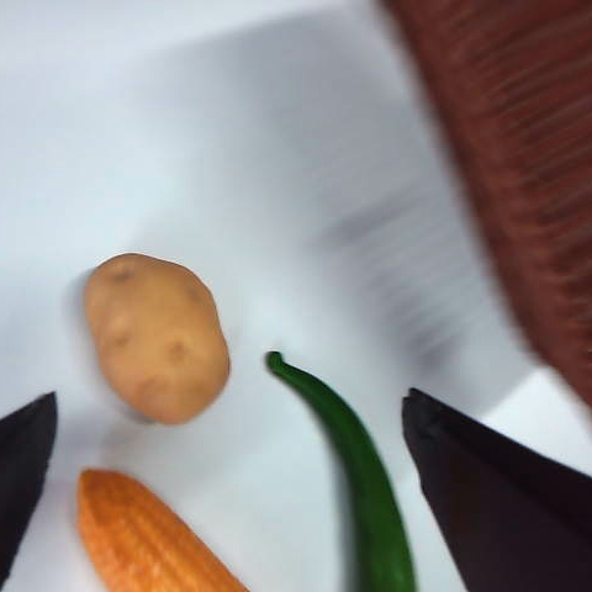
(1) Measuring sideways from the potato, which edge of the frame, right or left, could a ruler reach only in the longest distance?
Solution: Right
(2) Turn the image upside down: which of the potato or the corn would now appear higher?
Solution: The corn
